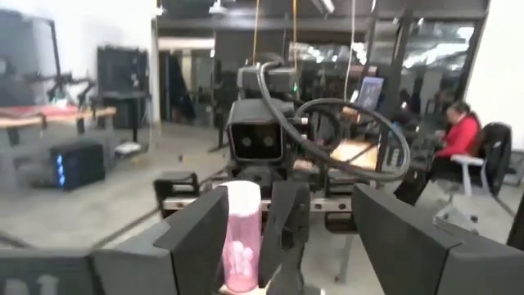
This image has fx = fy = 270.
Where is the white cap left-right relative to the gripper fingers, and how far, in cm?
left by 2.1 cm
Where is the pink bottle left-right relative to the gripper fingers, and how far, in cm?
left by 2.3 cm
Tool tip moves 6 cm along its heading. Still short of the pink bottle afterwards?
no
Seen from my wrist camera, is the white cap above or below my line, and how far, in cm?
down by 2.0 cm
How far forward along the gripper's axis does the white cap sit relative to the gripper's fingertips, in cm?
roughly 3.3 cm
